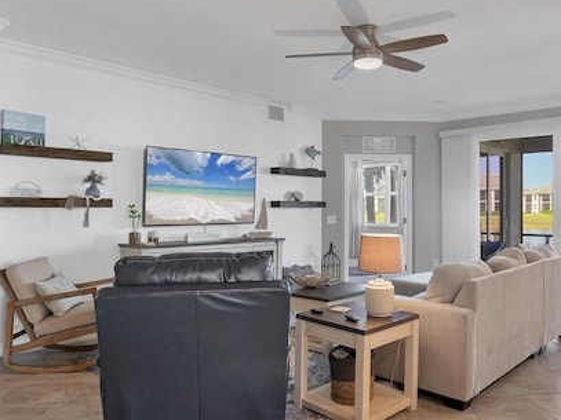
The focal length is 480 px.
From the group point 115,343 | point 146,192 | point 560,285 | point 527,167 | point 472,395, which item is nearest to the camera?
point 115,343

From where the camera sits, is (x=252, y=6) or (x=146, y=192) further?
(x=146, y=192)

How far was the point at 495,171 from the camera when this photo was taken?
7.34m

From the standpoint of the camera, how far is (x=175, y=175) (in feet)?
18.2

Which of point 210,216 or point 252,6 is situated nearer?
point 252,6

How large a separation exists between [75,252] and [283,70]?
2.76 metres

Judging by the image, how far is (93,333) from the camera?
4.27m

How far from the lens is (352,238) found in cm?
949

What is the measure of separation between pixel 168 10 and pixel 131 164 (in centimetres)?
211

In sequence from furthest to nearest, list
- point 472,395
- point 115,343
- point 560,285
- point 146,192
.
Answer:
1. point 146,192
2. point 560,285
3. point 472,395
4. point 115,343

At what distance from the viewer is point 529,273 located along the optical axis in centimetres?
363

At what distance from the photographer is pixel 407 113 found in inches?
286

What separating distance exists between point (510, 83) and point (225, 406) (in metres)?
4.81

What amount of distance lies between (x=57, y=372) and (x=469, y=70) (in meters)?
4.68

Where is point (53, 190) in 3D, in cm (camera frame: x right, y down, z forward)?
(-211, -19, 474)

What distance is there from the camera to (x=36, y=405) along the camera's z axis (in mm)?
3338

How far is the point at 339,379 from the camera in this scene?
117 inches

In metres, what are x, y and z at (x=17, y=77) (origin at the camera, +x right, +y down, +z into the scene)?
(-2.32, -1.18, 4.51)

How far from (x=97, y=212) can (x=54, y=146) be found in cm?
75

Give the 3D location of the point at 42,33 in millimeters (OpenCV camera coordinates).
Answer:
(-1965, -1472, 4179)

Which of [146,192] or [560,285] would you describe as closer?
[560,285]

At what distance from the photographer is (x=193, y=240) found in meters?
5.58

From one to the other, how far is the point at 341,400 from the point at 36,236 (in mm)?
3204
